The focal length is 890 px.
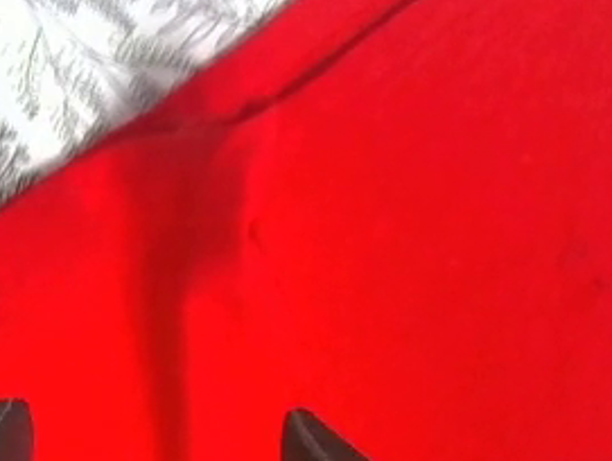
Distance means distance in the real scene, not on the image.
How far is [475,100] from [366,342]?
0.07 m

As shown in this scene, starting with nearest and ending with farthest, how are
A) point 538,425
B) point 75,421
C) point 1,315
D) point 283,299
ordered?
point 1,315 < point 75,421 < point 283,299 < point 538,425

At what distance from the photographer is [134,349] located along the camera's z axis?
0.21 meters

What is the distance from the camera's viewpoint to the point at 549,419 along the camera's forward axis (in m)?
0.32

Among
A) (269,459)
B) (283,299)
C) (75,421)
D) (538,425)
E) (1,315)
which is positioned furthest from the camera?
(538,425)

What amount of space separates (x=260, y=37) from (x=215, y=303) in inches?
2.49

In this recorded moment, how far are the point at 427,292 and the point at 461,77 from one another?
0.06 metres

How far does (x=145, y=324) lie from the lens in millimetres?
211

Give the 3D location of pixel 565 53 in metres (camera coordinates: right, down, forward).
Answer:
(0.066, -0.046, 0.251)

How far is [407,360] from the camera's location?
0.884ft

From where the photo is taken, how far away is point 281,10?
0.20 metres

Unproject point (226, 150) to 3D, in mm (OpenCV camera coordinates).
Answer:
(-18, -18, 198)

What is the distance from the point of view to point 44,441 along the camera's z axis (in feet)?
0.69

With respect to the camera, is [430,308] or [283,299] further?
[430,308]

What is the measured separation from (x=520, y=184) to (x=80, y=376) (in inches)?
5.28

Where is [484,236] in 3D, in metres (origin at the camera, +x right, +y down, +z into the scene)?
(0.049, 0.002, 0.263)

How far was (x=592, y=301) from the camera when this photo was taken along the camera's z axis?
30.6 cm

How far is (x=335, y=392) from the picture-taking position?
25.8cm

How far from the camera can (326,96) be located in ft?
0.70

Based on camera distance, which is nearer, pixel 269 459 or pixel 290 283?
pixel 290 283

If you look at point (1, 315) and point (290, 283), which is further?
point (290, 283)

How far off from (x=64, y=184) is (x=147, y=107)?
0.082 ft

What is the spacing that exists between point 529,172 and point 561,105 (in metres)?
0.02
